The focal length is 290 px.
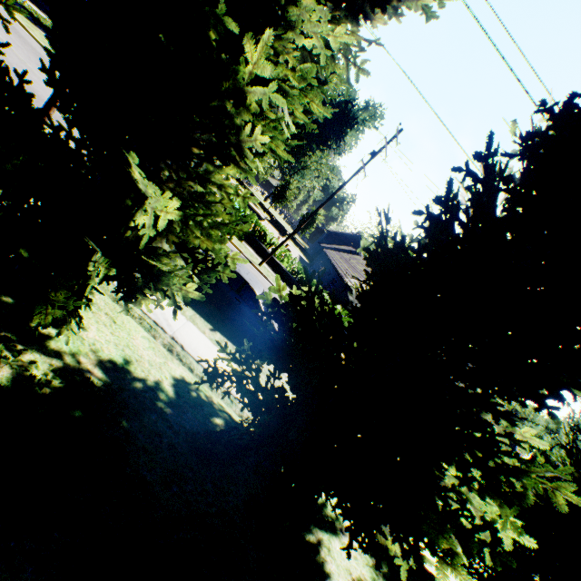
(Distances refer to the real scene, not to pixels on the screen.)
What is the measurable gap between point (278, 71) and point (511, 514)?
224 inches

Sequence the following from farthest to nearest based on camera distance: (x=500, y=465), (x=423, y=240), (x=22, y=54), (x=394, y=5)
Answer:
(x=22, y=54)
(x=423, y=240)
(x=394, y=5)
(x=500, y=465)

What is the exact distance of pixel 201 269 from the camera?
16.9ft

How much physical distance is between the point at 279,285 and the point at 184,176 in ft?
8.67

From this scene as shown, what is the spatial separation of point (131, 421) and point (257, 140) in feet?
14.2

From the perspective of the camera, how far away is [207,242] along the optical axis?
4020 millimetres

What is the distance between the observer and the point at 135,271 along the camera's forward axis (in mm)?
4727

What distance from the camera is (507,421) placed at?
12.9 ft

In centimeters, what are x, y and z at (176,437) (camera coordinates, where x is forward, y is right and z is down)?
(477, -187, 241)

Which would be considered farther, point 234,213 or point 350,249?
point 350,249

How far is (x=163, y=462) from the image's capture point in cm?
413

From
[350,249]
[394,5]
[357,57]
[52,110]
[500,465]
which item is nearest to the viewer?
[500,465]

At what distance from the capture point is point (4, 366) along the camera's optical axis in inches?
139

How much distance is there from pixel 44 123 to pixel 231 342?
703 cm

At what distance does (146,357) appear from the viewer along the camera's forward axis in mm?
5930

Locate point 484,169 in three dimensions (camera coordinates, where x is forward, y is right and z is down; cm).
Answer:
(422, 281, -176)

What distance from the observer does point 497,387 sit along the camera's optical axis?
3977 millimetres

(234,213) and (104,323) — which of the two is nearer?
(234,213)

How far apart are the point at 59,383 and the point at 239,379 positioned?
2729 millimetres

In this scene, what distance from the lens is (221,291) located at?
9516 millimetres

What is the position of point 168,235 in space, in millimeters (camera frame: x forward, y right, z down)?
(4070, -1711, -770)

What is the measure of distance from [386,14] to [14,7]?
682 cm

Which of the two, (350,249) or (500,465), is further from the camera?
(350,249)
